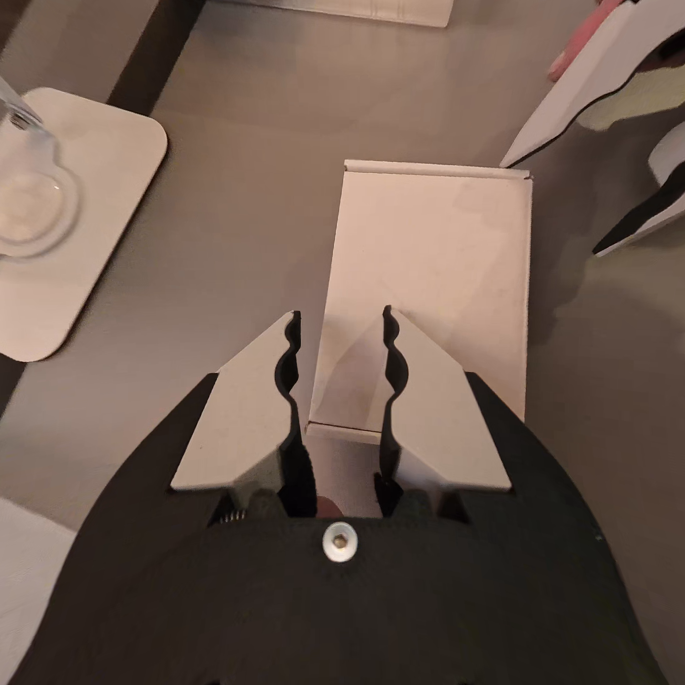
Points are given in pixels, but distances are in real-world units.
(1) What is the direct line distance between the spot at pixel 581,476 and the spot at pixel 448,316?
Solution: About 0.140 meters, straight-line.
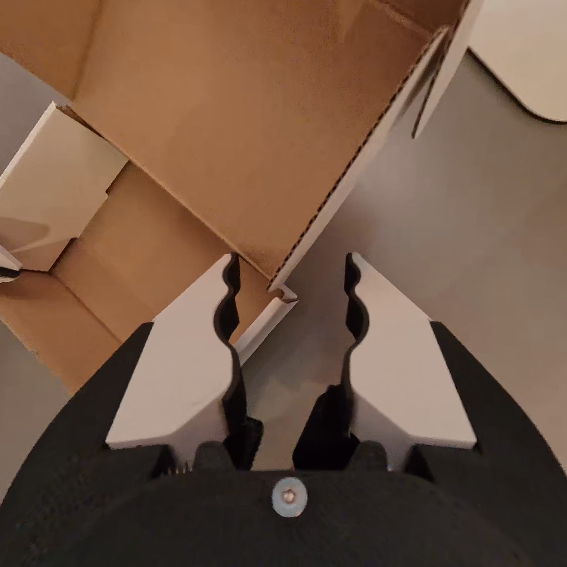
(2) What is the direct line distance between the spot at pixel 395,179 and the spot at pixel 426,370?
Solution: About 0.139 meters, straight-line.
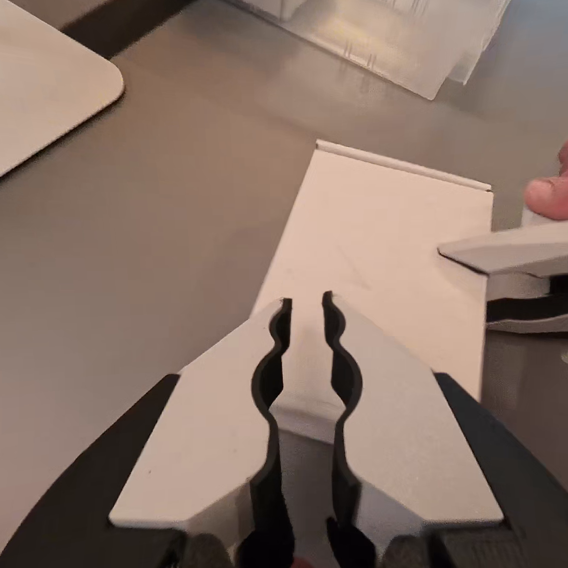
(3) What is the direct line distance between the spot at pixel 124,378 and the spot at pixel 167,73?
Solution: About 0.247 meters, straight-line.
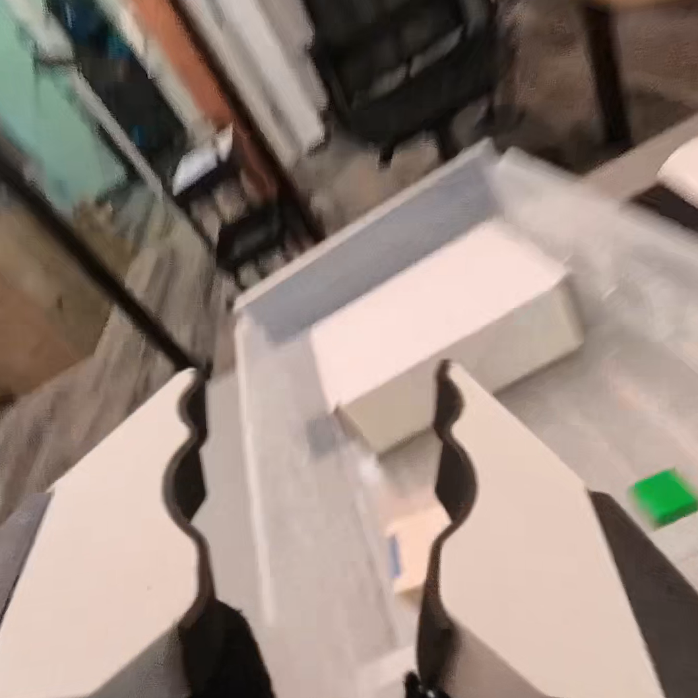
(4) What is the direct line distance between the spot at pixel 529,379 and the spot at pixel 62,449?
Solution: About 2.589 meters, straight-line.
